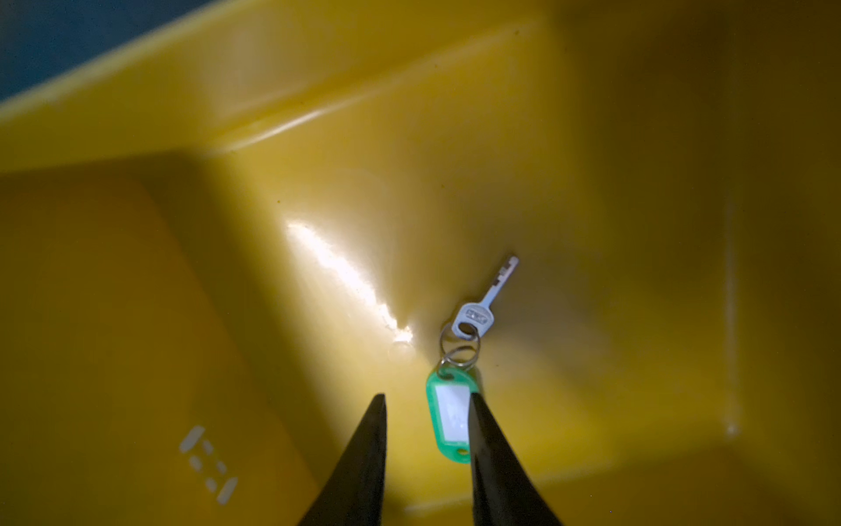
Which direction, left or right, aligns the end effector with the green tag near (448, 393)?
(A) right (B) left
A
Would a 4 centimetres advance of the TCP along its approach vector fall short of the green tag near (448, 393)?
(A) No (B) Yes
A
